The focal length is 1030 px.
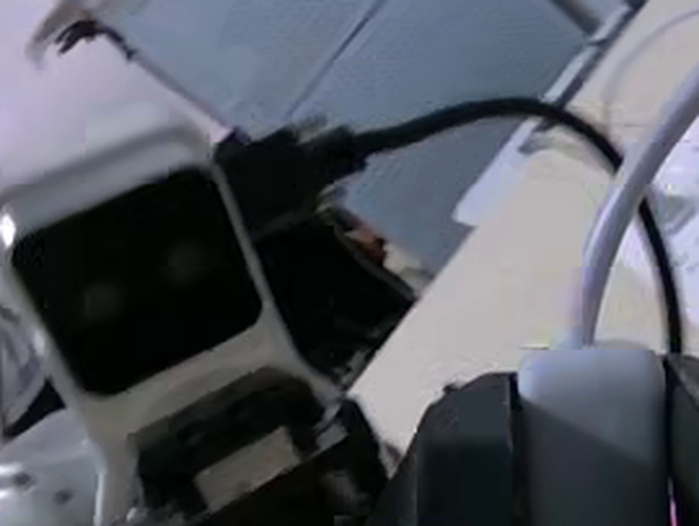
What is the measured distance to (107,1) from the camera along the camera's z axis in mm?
1450

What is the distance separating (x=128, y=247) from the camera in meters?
0.203

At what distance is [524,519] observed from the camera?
0.235ft

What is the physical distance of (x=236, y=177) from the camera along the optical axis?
0.215m

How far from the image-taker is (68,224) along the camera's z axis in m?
0.197

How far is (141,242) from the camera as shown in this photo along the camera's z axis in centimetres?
20.4

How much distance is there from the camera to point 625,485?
0.087 meters

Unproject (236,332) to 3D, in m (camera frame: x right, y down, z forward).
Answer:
(-0.023, 0.015, 0.221)

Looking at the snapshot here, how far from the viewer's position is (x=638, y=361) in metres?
0.092

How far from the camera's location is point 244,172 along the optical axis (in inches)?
8.46
